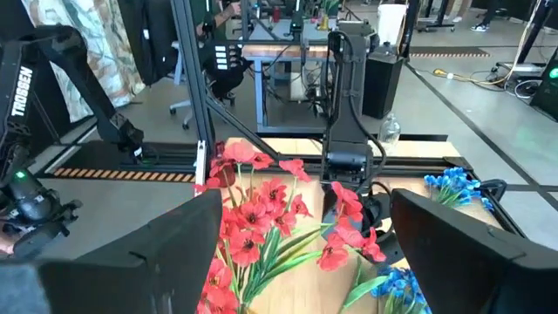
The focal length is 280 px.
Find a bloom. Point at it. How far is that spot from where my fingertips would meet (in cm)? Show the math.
Where the fingertips would meet: pixel (305, 203), depth ≈ 10.9 cm
Bloom: pixel (334, 257), depth ≈ 25.5 cm
Forward = object depth - fingertip depth = 25.5 - 10.9 = 14.6 cm
Right of the fingertips ≈ 4.0 cm
Down from the fingertips ≈ 7.4 cm
Distance = √(forward² + right² + down²) = √(14.6² + 4.0² + 7.4²) = 16.8 cm
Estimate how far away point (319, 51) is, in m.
1.94
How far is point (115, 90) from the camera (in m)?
2.96
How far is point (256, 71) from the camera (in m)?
2.07
